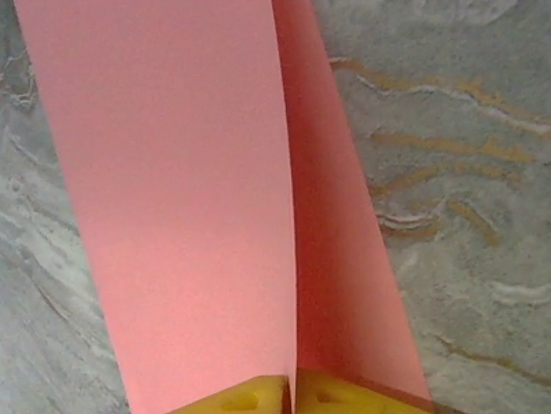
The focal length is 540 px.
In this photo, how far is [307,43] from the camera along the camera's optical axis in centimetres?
8.2

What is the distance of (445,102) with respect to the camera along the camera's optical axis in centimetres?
6.9

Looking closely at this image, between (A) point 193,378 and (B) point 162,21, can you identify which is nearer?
(B) point 162,21

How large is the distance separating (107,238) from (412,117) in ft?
0.329

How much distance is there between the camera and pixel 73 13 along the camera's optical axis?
5.11 inches

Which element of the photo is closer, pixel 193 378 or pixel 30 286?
pixel 193 378

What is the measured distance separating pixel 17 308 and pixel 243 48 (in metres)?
0.186

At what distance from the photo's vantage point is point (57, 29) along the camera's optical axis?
13.8cm

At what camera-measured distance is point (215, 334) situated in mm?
120

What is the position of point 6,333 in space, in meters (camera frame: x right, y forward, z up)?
(-0.125, 0.251, -0.059)

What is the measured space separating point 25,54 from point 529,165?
0.477 feet

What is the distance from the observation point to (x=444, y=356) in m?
0.080

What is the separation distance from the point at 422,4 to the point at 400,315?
0.149ft

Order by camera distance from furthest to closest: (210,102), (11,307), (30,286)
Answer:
(11,307)
(30,286)
(210,102)

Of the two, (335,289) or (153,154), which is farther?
(153,154)

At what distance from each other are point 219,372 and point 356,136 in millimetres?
68

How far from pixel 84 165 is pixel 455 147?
0.108 metres

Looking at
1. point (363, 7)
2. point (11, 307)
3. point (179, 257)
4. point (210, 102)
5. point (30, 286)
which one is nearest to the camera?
point (363, 7)

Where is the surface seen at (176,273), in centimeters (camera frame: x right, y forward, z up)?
(-2.3, 12.6, -1.5)

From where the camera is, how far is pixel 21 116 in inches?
6.72

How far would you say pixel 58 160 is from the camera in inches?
6.29

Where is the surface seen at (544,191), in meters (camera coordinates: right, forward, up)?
(0.032, 0.064, 0.002)

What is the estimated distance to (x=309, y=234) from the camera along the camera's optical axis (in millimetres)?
92
